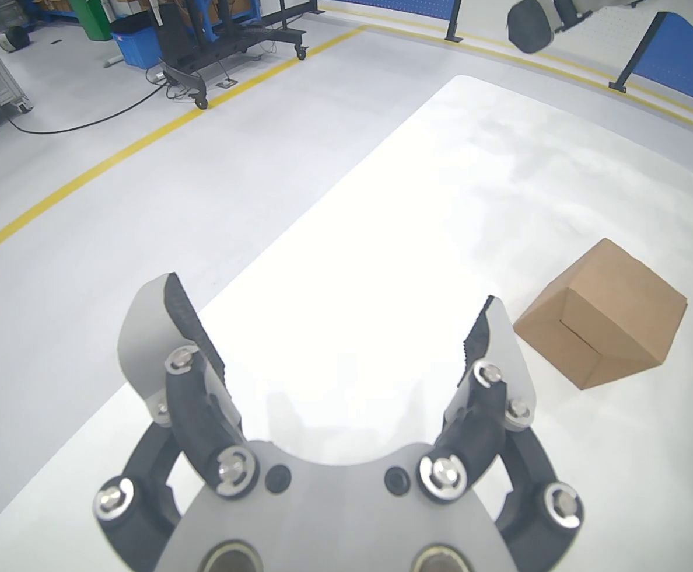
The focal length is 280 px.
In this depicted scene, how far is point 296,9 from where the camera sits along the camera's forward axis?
8.621 ft

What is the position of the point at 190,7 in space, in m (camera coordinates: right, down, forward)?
(-0.977, -1.750, 1.572)

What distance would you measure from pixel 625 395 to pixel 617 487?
0.08 metres

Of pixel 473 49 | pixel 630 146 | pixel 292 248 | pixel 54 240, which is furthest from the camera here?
pixel 473 49

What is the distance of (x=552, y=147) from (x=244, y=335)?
55.9 cm

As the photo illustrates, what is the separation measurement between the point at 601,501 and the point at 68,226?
1762mm

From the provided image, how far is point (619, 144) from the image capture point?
484 mm

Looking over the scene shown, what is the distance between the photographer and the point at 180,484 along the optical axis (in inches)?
7.34

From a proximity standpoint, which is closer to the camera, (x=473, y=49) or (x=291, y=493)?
(x=291, y=493)

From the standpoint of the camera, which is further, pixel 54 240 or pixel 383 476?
pixel 54 240

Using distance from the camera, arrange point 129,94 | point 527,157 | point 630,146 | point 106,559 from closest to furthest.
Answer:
1. point 106,559
2. point 527,157
3. point 630,146
4. point 129,94

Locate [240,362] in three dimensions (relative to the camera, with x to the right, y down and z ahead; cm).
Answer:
(-9.2, 6.6, 23.9)

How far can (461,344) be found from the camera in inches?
10.36

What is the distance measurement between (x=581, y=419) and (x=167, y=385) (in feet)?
1.02

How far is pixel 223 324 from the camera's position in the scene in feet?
0.84

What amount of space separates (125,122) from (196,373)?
7.399 feet

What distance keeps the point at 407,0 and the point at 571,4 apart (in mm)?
3191

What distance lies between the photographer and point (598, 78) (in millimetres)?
2087

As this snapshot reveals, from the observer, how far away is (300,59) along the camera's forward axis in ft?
6.86

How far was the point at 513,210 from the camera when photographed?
36.8 centimetres

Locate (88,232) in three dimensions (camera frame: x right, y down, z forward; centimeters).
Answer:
(-110.4, -22.9, 111.4)

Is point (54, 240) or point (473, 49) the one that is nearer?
point (54, 240)

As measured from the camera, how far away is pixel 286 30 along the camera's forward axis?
202.4cm
